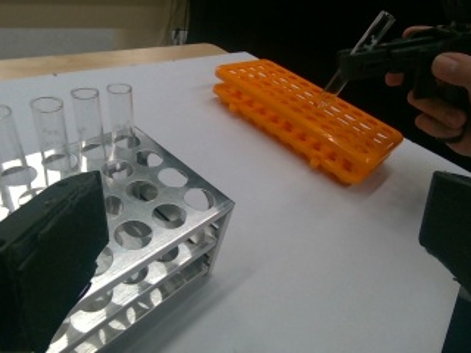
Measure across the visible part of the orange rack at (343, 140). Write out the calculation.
Physical span ≈ 23.7 cm
Edges: (217, 72), (380, 162)
Span in pixels = √((380 - 217)² + (162 - 72)²) = 186 px
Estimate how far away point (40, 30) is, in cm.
144.1
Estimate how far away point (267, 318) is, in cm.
22.5
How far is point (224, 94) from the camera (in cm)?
44.6
